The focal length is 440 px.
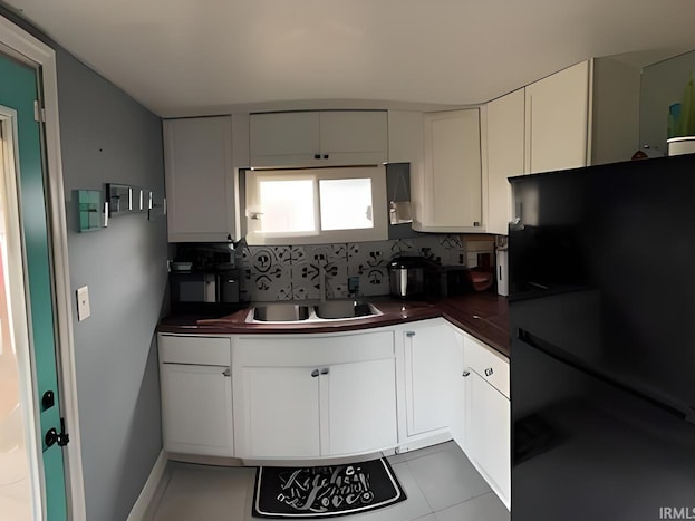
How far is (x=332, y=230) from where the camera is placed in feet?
9.64

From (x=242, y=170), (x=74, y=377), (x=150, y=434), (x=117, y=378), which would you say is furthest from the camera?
(x=242, y=170)

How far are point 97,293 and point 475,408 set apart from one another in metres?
1.87

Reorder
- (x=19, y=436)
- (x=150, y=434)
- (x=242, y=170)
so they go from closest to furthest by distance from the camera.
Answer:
1. (x=19, y=436)
2. (x=150, y=434)
3. (x=242, y=170)

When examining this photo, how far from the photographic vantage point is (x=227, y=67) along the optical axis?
1.85 m

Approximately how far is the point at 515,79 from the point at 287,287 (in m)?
1.87

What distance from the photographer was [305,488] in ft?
7.94

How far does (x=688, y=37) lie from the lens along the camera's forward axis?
1.64m

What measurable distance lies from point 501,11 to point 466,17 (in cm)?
10

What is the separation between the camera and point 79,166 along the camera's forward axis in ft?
5.42

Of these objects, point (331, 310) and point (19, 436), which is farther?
point (331, 310)

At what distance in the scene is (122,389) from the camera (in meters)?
2.02

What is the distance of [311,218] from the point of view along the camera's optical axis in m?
2.95

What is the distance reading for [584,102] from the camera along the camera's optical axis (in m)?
1.91

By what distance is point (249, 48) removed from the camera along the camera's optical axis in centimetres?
164

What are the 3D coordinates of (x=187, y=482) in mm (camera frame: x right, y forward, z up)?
(-890, 2468, -1238)

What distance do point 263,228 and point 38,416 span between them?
176 centimetres

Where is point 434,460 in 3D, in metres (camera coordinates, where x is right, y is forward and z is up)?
(0.52, 2.64, -1.19)

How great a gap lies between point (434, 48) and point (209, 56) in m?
0.87

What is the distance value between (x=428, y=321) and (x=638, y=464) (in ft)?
5.20

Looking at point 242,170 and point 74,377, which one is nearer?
point 74,377

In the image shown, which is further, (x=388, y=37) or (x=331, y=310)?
(x=331, y=310)

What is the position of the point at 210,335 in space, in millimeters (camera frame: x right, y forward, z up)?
(-768, 2479, -418)
